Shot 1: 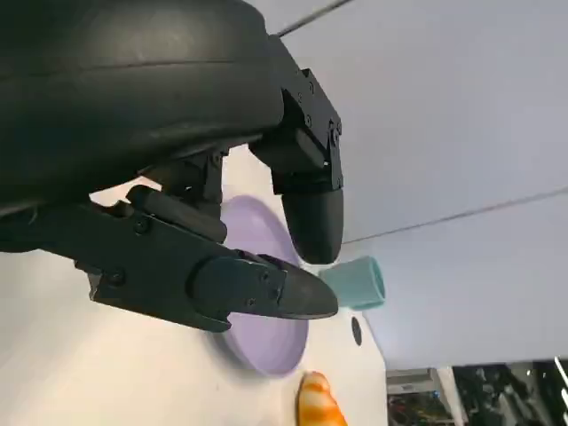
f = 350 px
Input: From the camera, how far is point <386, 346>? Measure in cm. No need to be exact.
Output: 81
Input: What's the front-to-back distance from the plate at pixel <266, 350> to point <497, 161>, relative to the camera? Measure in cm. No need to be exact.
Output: 15
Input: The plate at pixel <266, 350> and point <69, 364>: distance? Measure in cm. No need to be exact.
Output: 22
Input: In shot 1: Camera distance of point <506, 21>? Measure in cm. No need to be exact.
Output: 45
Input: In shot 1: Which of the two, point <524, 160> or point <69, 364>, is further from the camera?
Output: point <524, 160>
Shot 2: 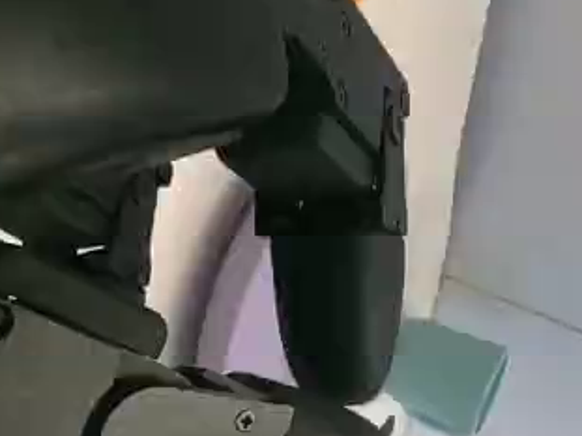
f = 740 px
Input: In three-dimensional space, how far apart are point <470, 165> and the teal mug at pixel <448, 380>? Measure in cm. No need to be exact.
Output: 19
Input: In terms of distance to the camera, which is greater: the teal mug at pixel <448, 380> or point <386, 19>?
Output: teal mug at pixel <448, 380>
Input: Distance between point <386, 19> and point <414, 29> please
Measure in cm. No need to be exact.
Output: 5
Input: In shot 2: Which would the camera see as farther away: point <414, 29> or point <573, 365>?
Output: point <573, 365>
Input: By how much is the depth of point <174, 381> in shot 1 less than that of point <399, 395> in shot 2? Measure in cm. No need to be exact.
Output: 34
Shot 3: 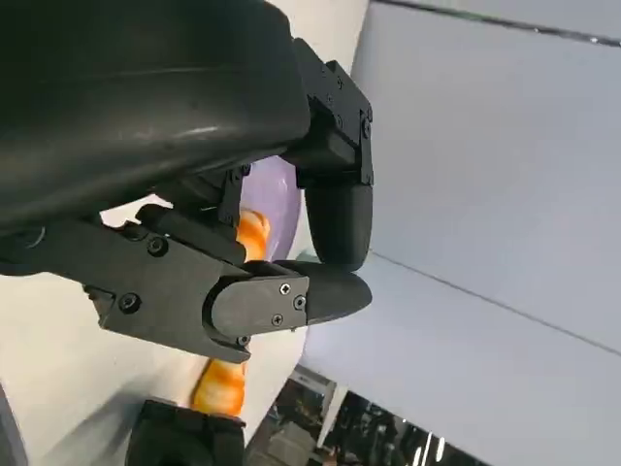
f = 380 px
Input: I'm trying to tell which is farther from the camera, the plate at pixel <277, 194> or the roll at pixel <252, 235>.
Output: plate
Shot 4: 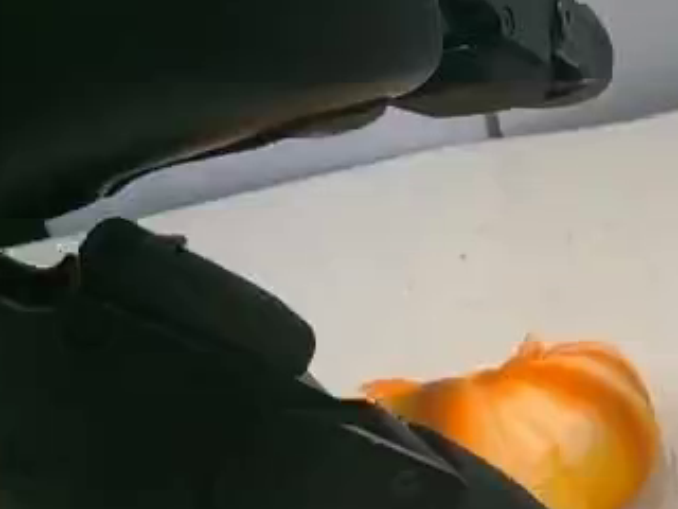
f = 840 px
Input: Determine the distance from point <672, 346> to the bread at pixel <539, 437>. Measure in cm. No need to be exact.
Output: 11
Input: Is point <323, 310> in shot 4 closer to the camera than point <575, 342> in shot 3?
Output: yes
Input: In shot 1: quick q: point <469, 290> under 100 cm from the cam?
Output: yes
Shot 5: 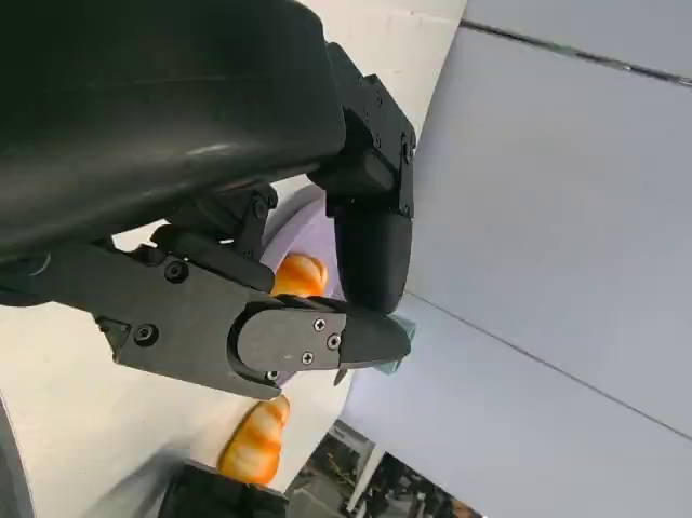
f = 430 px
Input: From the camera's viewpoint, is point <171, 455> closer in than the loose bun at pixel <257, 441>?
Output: yes
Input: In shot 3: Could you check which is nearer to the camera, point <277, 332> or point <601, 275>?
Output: point <601, 275>
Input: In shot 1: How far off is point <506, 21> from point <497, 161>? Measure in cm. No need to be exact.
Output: 20
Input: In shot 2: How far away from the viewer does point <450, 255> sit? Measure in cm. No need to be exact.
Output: 69
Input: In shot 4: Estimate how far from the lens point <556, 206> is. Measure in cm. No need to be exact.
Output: 44
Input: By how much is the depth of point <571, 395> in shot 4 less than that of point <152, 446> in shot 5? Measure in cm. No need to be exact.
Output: 9
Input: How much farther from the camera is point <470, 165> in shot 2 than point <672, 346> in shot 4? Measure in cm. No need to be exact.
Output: 35
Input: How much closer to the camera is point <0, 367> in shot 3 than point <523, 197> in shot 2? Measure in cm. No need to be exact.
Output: 42
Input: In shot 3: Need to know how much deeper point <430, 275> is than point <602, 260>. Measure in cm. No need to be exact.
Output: 14
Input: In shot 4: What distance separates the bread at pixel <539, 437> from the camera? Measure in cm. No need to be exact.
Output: 22
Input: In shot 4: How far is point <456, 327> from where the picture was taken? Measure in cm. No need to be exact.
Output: 36
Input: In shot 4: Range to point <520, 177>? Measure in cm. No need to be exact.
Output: 50
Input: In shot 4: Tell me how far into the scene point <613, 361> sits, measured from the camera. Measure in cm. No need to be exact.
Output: 24
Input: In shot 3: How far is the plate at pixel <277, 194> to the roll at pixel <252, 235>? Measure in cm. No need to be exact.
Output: 10
